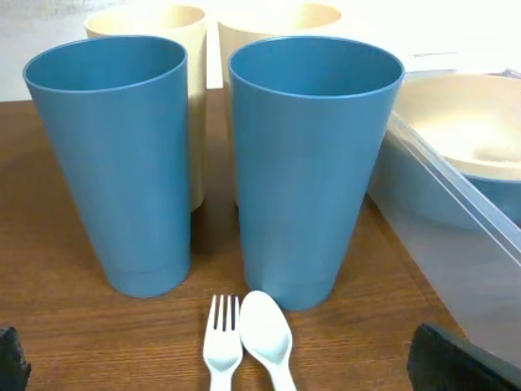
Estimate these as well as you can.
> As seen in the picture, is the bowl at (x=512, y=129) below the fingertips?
nope
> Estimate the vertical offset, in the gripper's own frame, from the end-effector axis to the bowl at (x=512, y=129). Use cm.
down by 3 centimeters
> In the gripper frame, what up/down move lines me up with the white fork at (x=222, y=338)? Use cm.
down by 12 centimeters
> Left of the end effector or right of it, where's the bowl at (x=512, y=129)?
right
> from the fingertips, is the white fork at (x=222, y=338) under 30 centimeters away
yep
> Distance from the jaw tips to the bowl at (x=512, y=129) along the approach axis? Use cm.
31 centimeters
